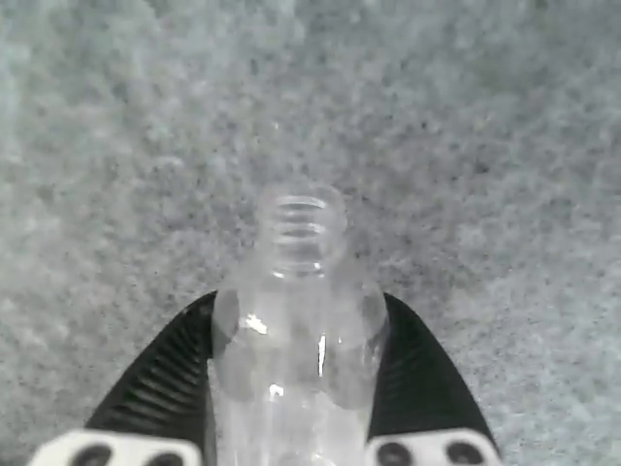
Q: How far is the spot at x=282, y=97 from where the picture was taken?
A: 11.0 centimetres
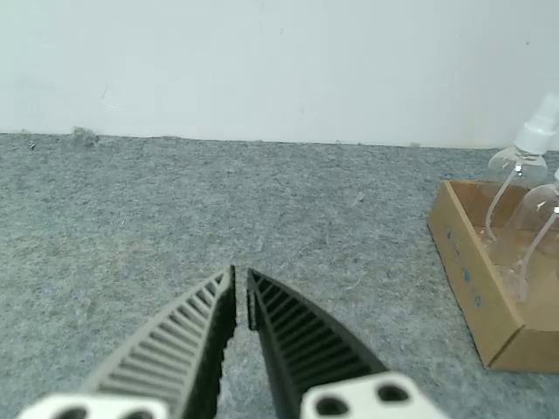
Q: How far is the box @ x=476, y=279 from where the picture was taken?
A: 30.3 centimetres
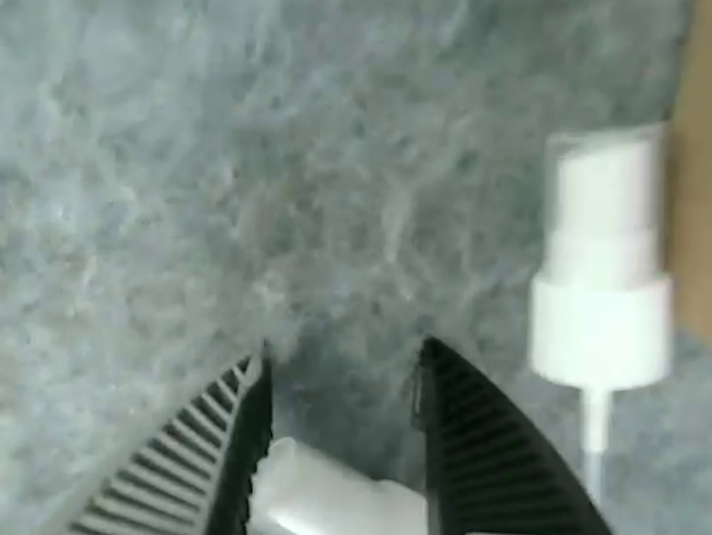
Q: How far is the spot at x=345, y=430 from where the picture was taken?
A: 13.2 centimetres
